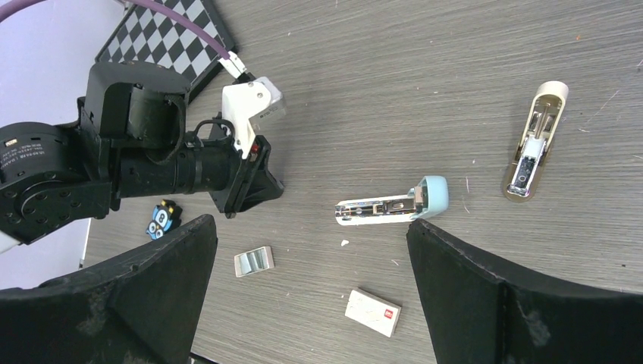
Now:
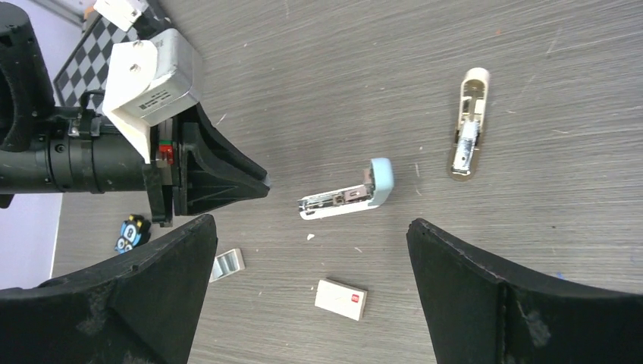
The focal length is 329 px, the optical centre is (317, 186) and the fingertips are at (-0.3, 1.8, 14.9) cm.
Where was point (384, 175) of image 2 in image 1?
[439, 194]
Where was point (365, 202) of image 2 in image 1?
[407, 214]
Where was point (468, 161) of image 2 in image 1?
[528, 181]
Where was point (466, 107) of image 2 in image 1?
[534, 122]
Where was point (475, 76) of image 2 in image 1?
[552, 91]
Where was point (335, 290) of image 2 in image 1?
[368, 303]
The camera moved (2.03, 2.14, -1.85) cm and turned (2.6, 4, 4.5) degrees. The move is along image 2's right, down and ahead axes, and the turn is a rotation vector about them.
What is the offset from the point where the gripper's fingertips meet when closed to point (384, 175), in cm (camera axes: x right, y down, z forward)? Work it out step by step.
Match in image 1: (439, 194)
Lens distortion: small
Without the rotation = (439, 194) rotated by (-2.6, -4, -4.5) degrees = (414, 200)
Disparity in x = 414 − 384 = 30 px
Pixels from centre = 414 − 317 = 97 px
Depth = (focal length × move right − pixels from centre × move ahead) ÷ disparity = (329 × 2.03 − 97 × (-1.85)) ÷ 30 = (667.87 − (-179.45)) ÷ 30 = 847.32 ÷ 30 = 28.2 cm
Right of the camera = (x − centre x) × depth ÷ focal length = (384 − 317) × 28.2 ÷ 329 = 5.7 cm
Down from the camera = (y − centre y) × depth ÷ focal length = (175 − 186) × 28.2 ÷ 329 = -0.9 cm
Offset = (right, down, depth) − fingertips = (5.7, -0.9, 28.2) − (-0.3, 1.8, 14.9) = (6.0, -2.7, 13.3) cm
Would closing now pinch that exact spot? no
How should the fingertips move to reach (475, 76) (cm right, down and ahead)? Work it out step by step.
Match in image 1: (552, 91)
Lens distortion: small
Without the rotation = (552, 91) rotated by (-2.6, -4, -4.5) degrees = (509, 95)
Disparity in x = 509 − 475 = 34 px
Pixels from centre = 509 − 317 = 192 px
Depth = (focal length × move right − pixels from centre × move ahead) ÷ disparity = (329 × 2.03 − 192 × (-1.85)) ÷ 34 = (667.87 − (-355.2)) ÷ 34 = 1023.07 ÷ 34 = 30.1 cm
Right of the camera ≈ 14.6 cm
Down from the camera ≈ -10.1 cm
Offset = (right, down, depth) − fingertips = (14.6, -10.1, 30.1) − (-0.3, 1.8, 14.9) = (14.9, -11.9, 15.2) cm
Would closing now pinch that exact spot? no
